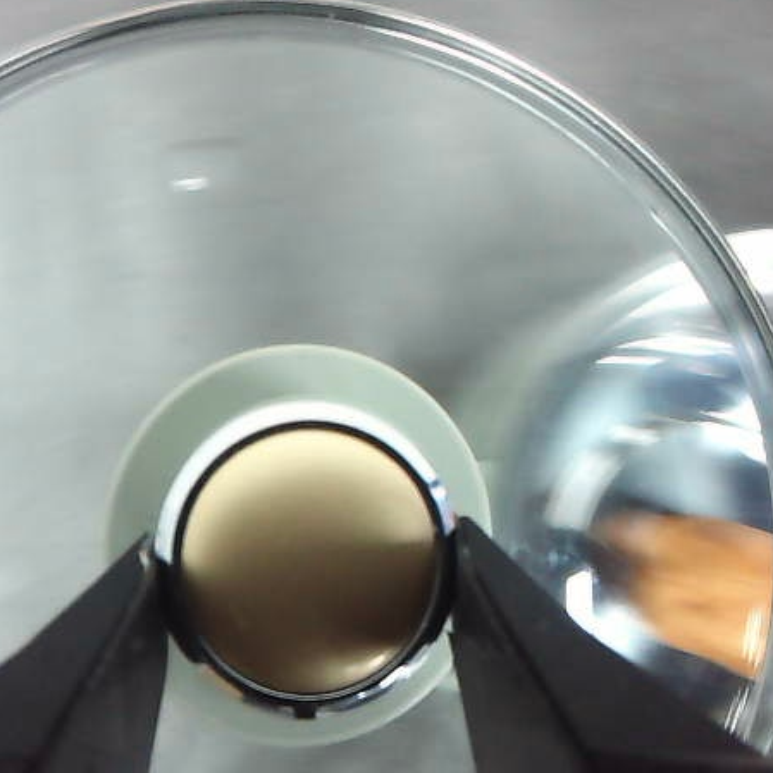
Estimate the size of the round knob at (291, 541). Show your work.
Physical span ≈ 5.4 cm
Edge pixels: (244, 735), (338, 348)
Span in the image = √((338 − 244)² + (735 − 348)²) = 398 px
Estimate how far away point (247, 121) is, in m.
0.411
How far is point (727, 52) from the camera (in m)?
0.413
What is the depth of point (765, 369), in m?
0.167
